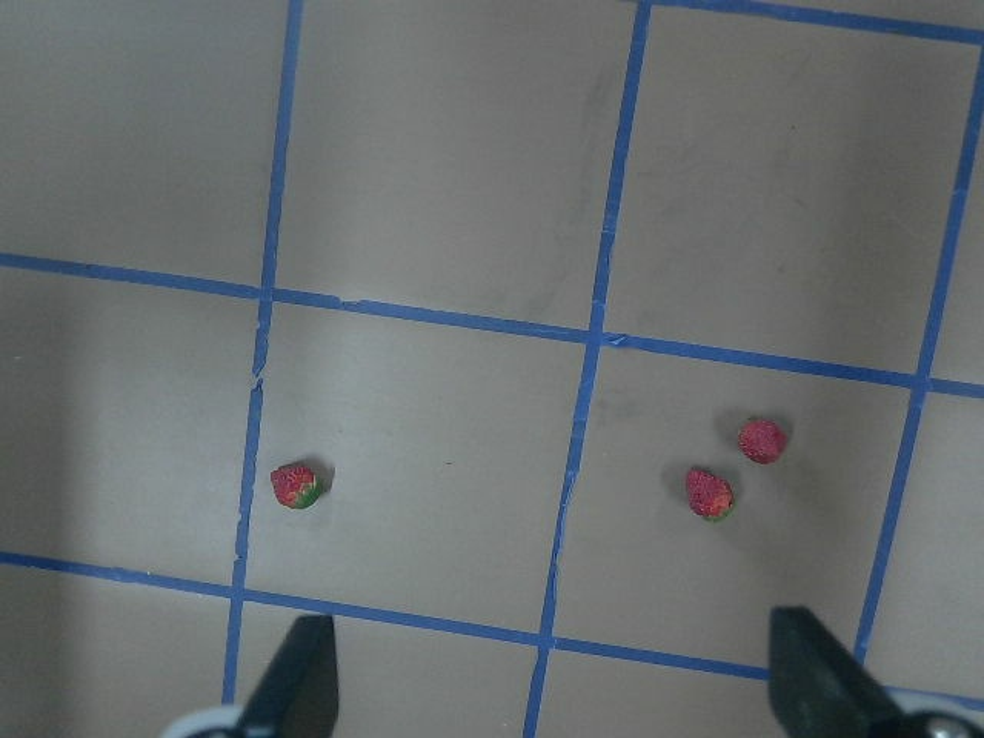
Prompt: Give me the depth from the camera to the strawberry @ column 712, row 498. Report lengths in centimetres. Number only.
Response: 50.0

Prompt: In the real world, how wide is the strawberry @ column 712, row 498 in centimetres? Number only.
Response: 3.5

